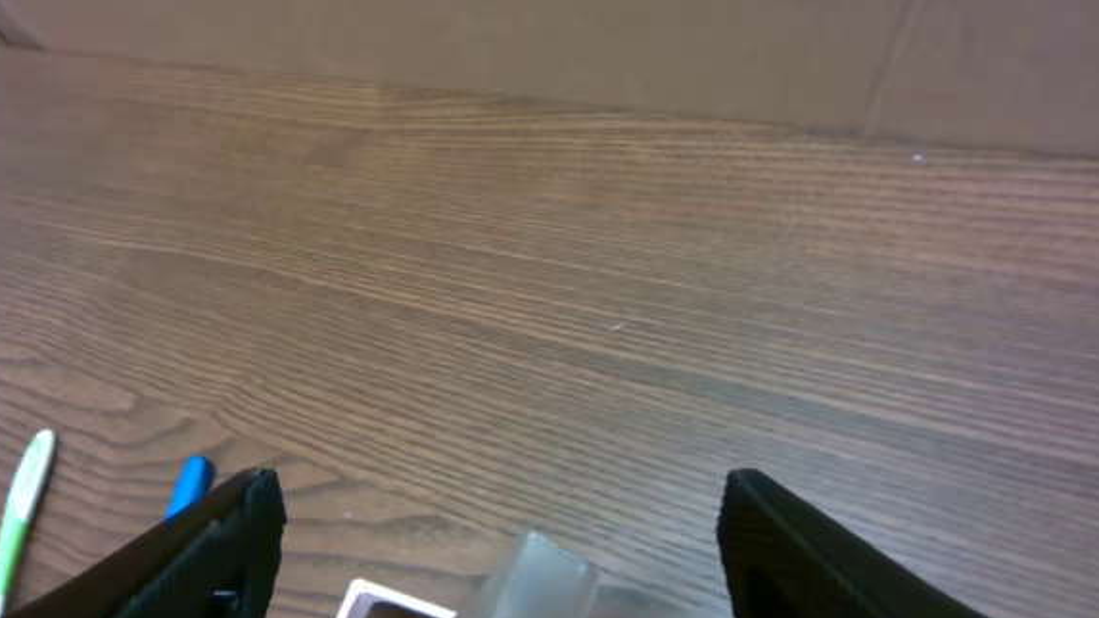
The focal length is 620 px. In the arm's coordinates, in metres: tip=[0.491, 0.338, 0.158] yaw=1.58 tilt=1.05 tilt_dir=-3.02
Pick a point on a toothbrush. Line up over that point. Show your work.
Toothbrush: at (39, 455)
Spot straight below the gripper: below the image
Gap right in the image ≈ -0.262 m
Gap up in the image ≈ 0.075 m
Image right, in the arm's axes = (cos(yaw), sin(yaw)) = (cos(1.58), sin(1.58)) = (-0.009, 1.000)
Image up, in the arm's axes = (-sin(yaw), cos(yaw)) = (-1.000, -0.009)
Move = gap right × image right + gap up × image up = -0.262 × (-0.009, 1.000) + 0.075 × (-1.000, -0.009) = (-0.073, -0.263) m
Target = tip + move = (0.491, 0.338) + (-0.073, -0.263) = (0.418, 0.075) m
Length of the move = √((-0.073)² + (-0.263)²) = 0.273 m
Lined up before moving (within 0.02 m)? 0.273 ≥ 0.02, so no
